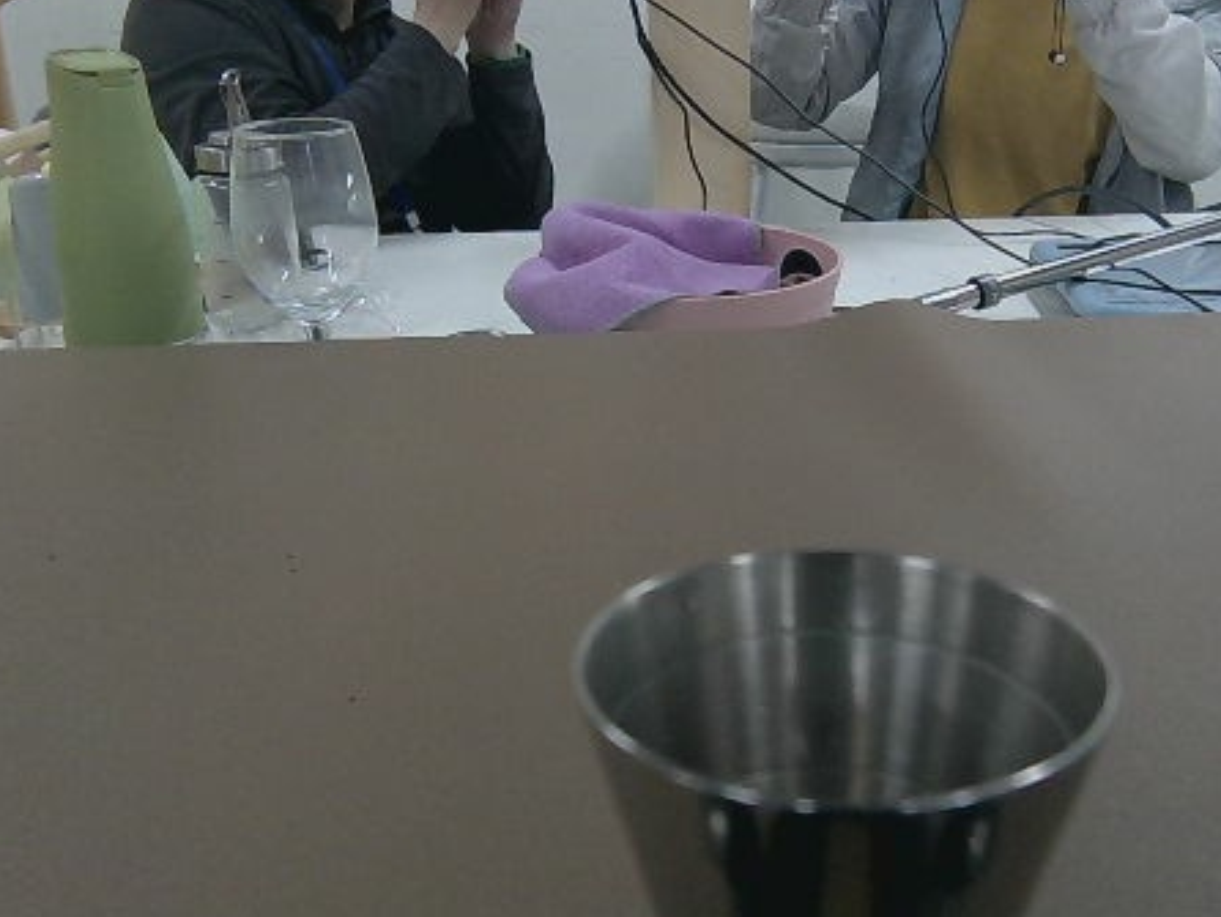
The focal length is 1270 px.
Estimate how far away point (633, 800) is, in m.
0.168
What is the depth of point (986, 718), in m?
0.192
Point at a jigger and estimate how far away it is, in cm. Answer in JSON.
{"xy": [844, 743], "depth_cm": 19.2}
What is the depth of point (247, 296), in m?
0.720
